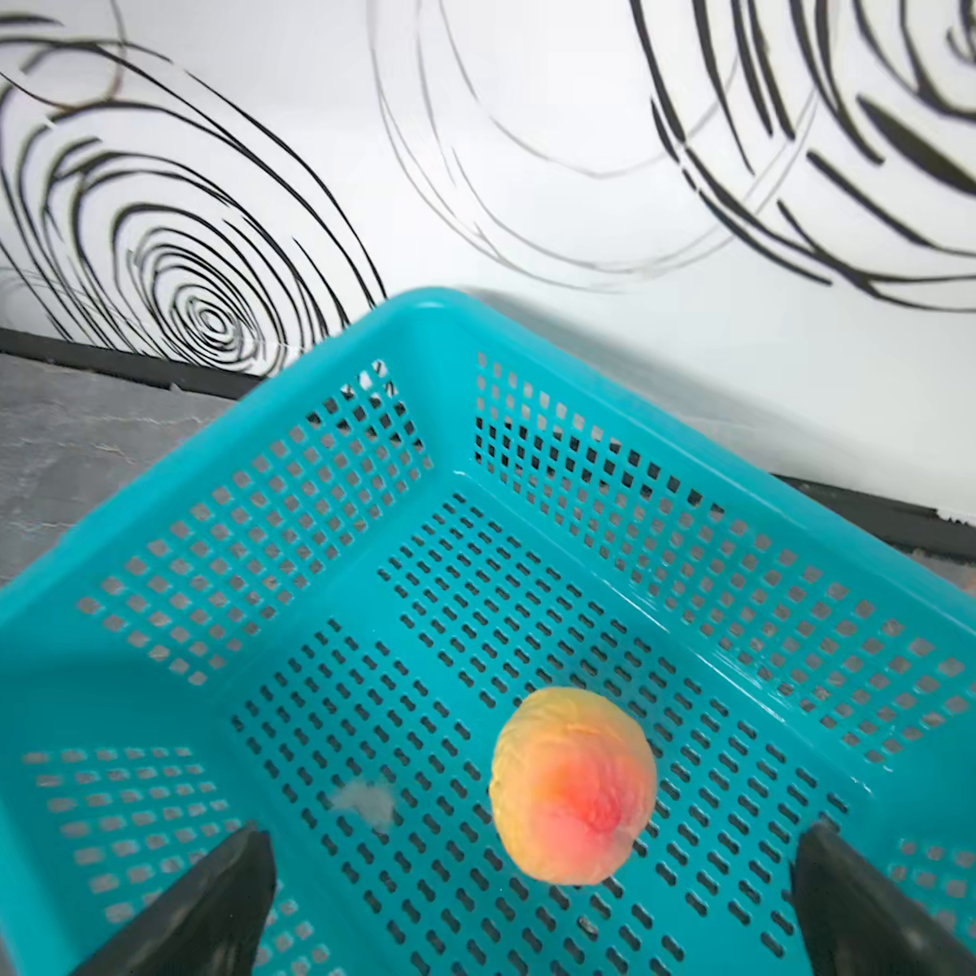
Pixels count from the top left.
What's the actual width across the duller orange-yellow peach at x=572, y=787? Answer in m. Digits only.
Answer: 0.062
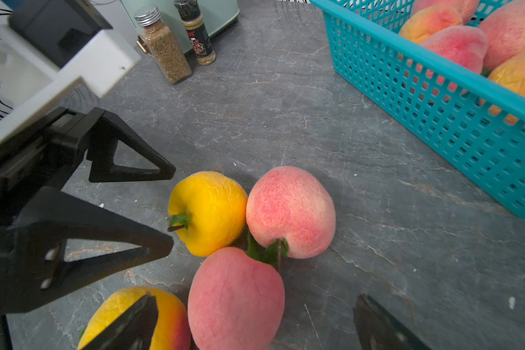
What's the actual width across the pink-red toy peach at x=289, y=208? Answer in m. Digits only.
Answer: 0.073
